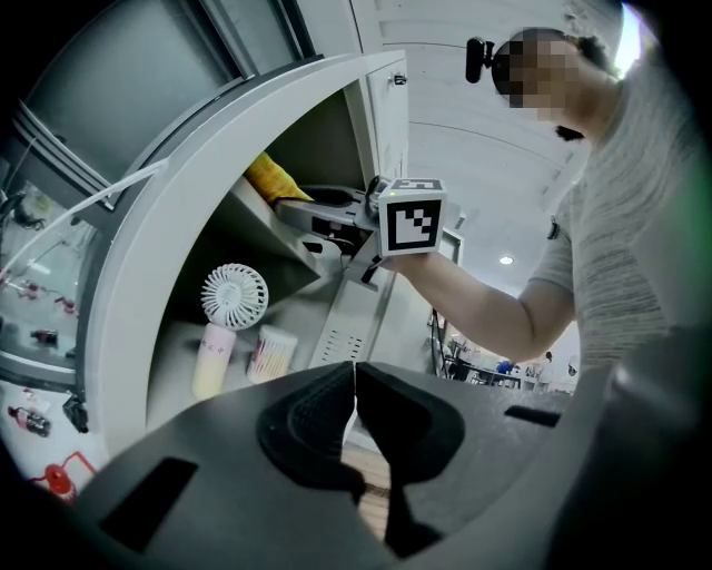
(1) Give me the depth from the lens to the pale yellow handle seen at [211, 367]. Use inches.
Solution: I'd say 4.4 inches.
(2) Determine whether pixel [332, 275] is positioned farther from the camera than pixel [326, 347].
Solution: yes
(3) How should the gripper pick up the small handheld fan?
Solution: Grip it gently around its upright handle and keep clear of the round fan head.
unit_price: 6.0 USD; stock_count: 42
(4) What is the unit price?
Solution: The unit price is 6.0 USD.
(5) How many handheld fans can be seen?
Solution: There is one handheld fan.
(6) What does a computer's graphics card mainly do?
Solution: It processes and produces the images shown on the screen.
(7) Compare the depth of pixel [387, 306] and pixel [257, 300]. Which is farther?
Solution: The more distant is pixel [387, 306].
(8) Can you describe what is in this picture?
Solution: A fisheye view past dark gripper jaws shows a pale cabinet with items on its shelves, while a person in a grey short-sleeved top holds a device with a black-and-white square marker on it.
